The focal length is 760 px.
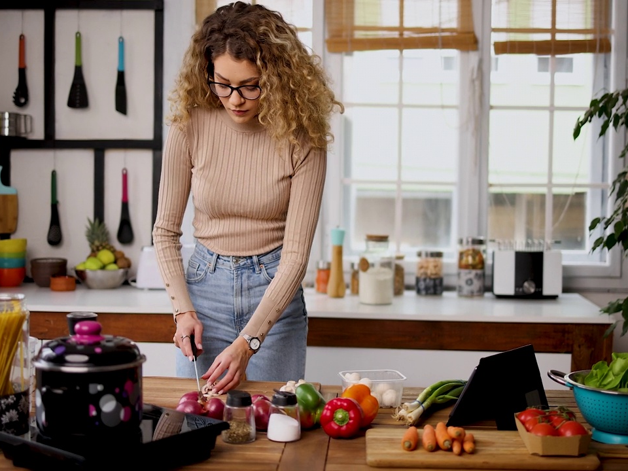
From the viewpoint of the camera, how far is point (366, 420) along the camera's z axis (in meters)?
1.60

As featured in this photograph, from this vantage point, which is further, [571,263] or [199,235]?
[571,263]

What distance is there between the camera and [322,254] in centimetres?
363

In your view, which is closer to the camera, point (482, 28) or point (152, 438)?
point (152, 438)

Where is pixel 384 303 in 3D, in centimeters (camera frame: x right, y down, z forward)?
(29, 28, 313)

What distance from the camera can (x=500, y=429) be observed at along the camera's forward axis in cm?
162

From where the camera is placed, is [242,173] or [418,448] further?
[242,173]

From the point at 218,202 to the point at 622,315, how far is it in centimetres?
173

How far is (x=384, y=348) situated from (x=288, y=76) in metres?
1.31

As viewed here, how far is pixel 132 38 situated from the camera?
3.59 meters

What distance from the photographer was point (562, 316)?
9.51 feet

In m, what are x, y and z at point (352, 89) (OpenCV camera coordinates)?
(0.18, -0.69, 3.61)

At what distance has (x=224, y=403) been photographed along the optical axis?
1.69 m

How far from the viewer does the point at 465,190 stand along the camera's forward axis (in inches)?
141

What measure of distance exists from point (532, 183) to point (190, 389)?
226cm

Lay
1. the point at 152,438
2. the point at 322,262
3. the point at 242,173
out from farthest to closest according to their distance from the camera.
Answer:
the point at 322,262
the point at 242,173
the point at 152,438

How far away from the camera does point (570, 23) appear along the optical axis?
3466mm

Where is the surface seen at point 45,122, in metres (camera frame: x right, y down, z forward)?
(-1.27, -0.54, 3.63)

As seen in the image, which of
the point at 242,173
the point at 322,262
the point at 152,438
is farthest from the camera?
the point at 322,262

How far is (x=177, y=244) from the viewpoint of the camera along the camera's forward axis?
7.16 ft

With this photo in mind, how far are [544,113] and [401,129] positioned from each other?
670 millimetres

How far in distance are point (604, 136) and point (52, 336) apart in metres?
2.59

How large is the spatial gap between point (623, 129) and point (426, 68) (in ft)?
3.10
